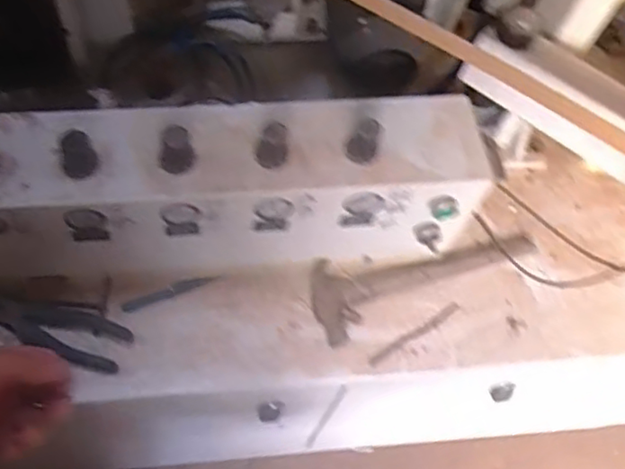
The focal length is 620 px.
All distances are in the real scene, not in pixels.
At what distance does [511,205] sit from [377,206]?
0.28 meters

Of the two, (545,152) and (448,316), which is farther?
(545,152)

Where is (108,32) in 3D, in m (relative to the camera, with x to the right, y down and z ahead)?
(-0.289, -0.285, 0.861)

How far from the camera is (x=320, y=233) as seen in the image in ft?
2.39

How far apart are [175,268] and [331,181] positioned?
238 millimetres

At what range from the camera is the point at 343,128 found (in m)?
0.68

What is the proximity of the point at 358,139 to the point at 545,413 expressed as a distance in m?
0.71

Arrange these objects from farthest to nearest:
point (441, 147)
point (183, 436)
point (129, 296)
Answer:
1. point (183, 436)
2. point (129, 296)
3. point (441, 147)

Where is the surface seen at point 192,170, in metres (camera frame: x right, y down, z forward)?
(-0.124, -0.066, 0.638)

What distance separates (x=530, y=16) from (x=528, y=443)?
92.1cm

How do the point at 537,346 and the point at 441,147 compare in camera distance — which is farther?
the point at 537,346

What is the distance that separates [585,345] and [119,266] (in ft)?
1.96

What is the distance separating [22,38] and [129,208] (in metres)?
0.40

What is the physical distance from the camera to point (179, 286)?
782mm

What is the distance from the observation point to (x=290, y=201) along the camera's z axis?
2.147 ft

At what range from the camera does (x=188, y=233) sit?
685mm

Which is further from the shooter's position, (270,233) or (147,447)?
(147,447)

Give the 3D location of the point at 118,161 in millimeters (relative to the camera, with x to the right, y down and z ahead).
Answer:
(-198, -74, 621)

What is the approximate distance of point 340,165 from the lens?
2.159 ft

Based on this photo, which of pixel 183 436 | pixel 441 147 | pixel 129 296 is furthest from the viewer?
pixel 183 436

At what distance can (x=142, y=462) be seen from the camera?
39.36 inches

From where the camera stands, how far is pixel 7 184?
596mm

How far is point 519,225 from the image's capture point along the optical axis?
90.1 centimetres
